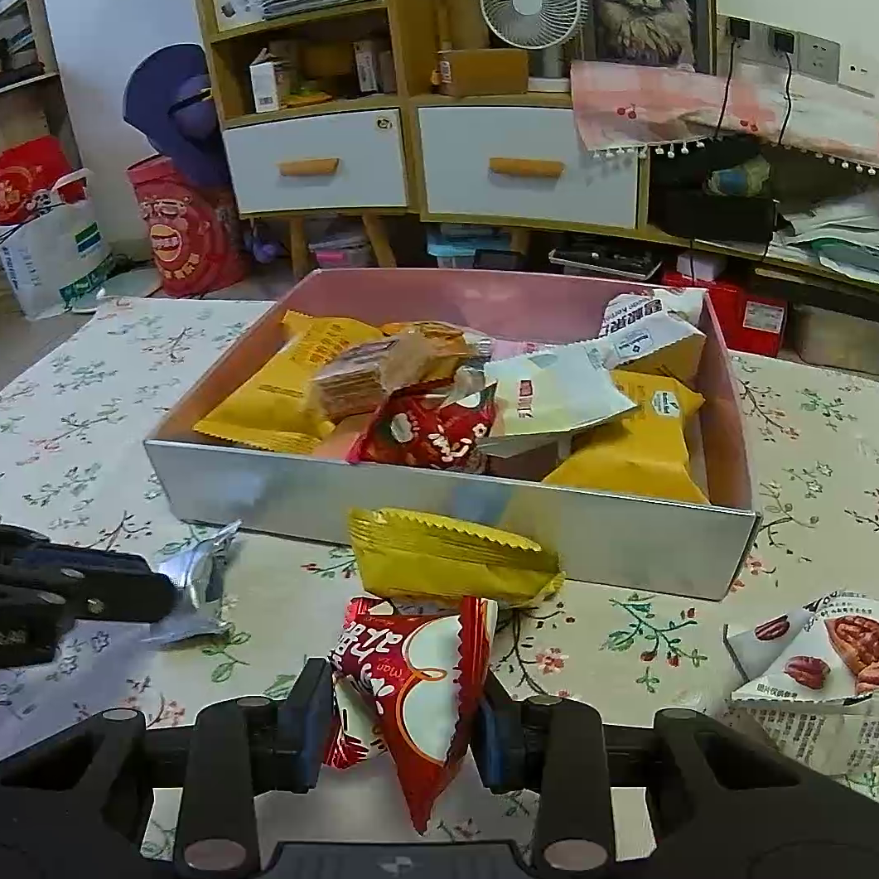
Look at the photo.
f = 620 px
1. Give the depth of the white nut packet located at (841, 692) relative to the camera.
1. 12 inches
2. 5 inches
2. 5 inches
